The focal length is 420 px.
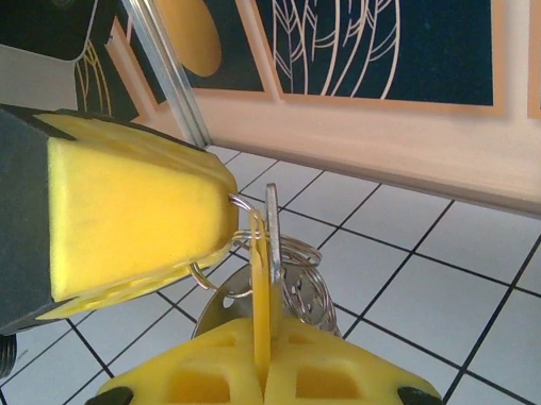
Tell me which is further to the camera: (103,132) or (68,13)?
(68,13)

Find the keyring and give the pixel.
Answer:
(197, 279)

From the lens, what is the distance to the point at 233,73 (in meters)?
0.705

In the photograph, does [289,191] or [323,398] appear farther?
[289,191]

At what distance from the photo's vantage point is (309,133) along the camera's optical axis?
2.180 ft

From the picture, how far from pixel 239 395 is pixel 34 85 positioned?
0.444ft

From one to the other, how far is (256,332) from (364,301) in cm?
38.0

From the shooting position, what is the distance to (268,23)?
0.582 metres

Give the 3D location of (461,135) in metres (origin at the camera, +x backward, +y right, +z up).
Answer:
(-0.485, 0.218, 0.077)

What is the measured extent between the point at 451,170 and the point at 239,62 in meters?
0.367

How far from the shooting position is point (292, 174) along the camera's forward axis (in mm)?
666

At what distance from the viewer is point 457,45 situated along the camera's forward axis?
42.7cm

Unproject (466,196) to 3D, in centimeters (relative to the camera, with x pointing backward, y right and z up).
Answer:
(-52.4, 24.1, 0.8)

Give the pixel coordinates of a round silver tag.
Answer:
(311, 297)

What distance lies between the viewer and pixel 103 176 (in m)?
0.084

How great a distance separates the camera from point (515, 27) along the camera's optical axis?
1.252 ft

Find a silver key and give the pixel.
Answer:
(273, 228)

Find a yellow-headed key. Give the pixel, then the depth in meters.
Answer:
[260, 306], 0.074 meters

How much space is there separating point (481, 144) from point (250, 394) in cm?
48.5

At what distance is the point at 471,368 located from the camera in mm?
348
